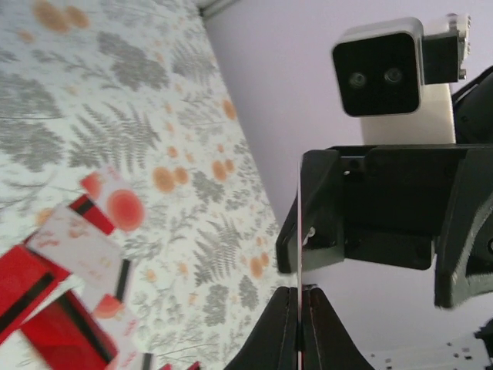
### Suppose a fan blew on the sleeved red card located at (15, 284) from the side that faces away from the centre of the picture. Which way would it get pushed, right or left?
right

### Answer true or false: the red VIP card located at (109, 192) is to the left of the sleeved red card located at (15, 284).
false

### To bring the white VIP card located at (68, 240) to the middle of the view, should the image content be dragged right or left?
right

